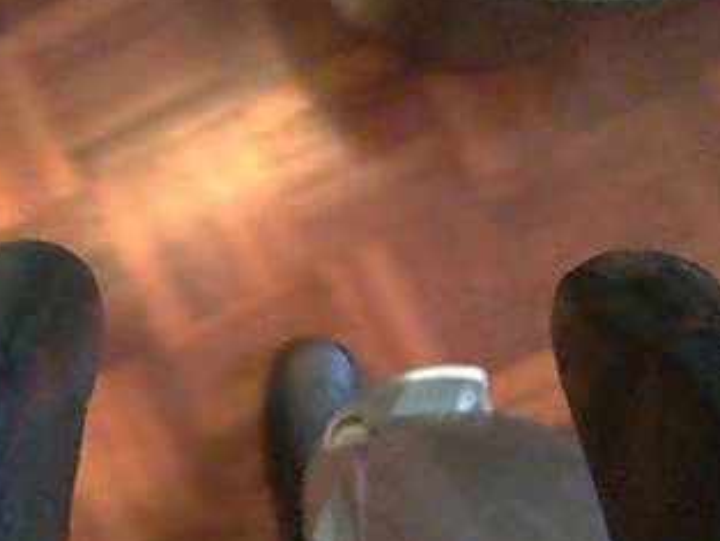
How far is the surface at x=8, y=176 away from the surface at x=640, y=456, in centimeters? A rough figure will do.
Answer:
My estimate is 58 cm.
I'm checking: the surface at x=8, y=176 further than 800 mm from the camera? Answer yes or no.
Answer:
No
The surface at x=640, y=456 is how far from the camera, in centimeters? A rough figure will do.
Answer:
That's 9 cm.
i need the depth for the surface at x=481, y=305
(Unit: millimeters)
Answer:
It's 640 mm away.
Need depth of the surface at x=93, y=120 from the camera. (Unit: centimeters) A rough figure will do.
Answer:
That's 61 cm.
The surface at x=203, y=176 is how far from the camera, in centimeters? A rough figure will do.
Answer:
Around 62 cm.
